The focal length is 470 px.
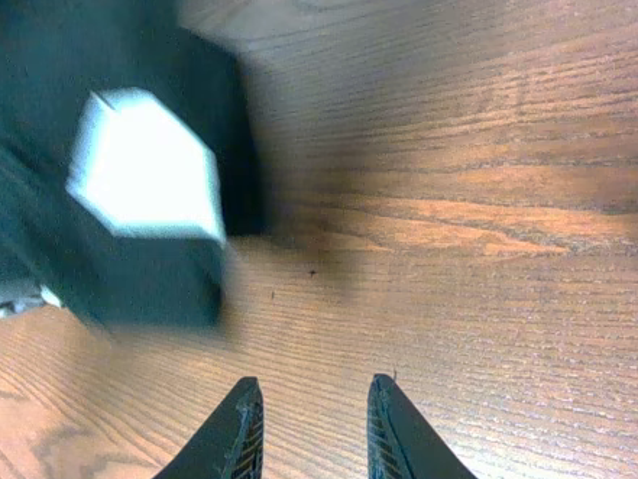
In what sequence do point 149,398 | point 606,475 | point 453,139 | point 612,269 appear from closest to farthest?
point 606,475 < point 612,269 < point 453,139 < point 149,398

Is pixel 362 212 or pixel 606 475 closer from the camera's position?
pixel 606 475

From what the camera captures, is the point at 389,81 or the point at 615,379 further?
the point at 389,81

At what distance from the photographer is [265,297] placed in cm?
35.5

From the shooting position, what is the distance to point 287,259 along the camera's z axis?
35.3 centimetres

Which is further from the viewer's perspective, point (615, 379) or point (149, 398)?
point (149, 398)

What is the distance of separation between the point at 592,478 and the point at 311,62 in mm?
352

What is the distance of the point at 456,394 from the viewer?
251mm

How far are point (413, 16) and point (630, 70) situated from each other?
0.161 meters

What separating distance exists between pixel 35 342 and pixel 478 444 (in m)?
0.527

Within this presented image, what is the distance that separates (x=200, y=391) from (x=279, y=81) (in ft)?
0.904

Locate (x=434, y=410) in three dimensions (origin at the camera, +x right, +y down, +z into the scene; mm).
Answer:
(63, 93, 255)

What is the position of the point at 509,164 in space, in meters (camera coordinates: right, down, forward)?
(0.111, -0.044, 0.273)

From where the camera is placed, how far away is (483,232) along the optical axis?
0.270m

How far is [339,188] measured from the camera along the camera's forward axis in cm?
34.5

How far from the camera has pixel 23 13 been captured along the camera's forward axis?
0.699 ft

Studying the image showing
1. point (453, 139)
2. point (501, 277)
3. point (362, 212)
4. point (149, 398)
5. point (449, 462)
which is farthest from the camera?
point (149, 398)

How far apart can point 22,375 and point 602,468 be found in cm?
59.2

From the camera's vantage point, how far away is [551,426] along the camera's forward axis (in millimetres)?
221

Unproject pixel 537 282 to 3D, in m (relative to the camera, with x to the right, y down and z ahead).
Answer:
(0.114, 0.023, 0.244)

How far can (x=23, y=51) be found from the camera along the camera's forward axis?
0.709 ft

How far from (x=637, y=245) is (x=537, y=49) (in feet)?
0.441

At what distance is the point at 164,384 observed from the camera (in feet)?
1.293
